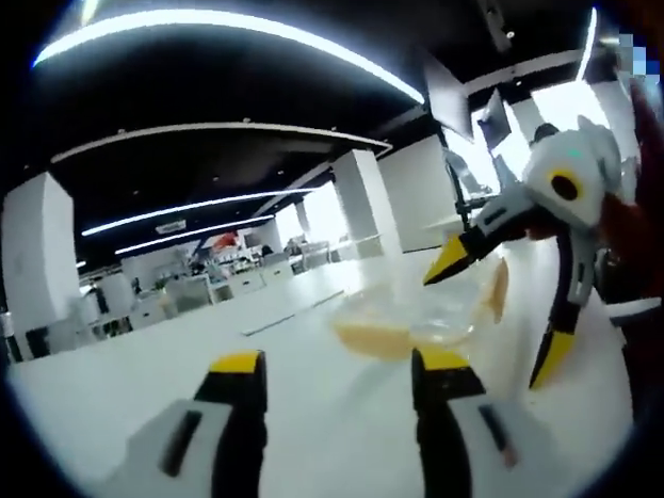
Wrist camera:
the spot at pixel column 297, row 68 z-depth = 204 cm
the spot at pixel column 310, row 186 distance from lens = 591 cm
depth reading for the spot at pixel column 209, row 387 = 6 cm
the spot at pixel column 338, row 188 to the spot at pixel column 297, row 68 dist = 318 cm
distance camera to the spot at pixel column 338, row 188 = 508 cm
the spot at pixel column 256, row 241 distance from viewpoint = 586 cm
